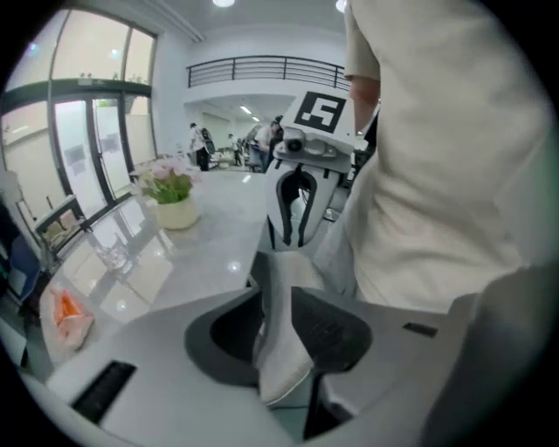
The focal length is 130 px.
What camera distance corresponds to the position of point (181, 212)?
30.6cm

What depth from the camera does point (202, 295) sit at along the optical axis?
0.590ft

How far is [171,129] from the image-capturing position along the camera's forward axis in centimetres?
265.7

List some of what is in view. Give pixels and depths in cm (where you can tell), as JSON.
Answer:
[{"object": "glass", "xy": [112, 254]}, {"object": "desk", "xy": [210, 254]}, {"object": "vase", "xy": [176, 212], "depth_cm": 29.9}, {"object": "chair", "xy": [288, 280]}]
